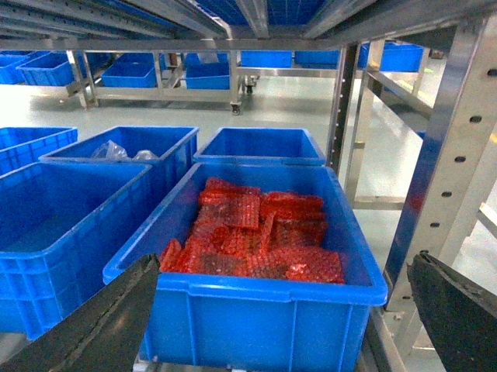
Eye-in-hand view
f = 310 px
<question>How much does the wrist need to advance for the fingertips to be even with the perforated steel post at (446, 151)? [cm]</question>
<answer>26.8</answer>
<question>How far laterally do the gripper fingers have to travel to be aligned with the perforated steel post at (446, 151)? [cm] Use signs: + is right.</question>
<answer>21.5</answer>
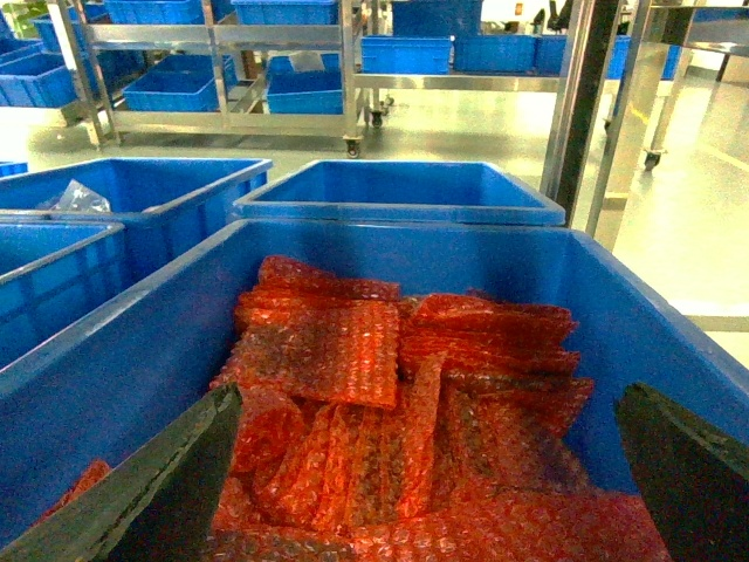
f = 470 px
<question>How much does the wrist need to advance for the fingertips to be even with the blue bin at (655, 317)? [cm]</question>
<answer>16.8</answer>
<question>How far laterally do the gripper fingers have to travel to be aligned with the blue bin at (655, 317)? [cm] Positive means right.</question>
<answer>15.7</answer>
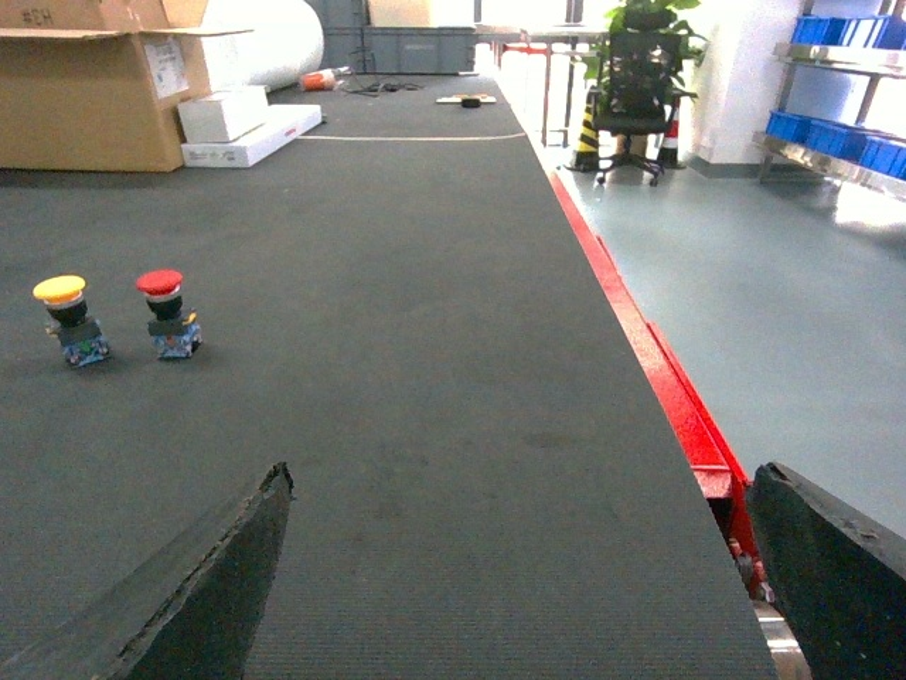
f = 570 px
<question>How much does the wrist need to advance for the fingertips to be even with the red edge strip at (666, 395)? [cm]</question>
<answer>33.5</answer>
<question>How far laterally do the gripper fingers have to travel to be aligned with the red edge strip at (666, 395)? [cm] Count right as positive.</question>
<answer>16.3</answer>
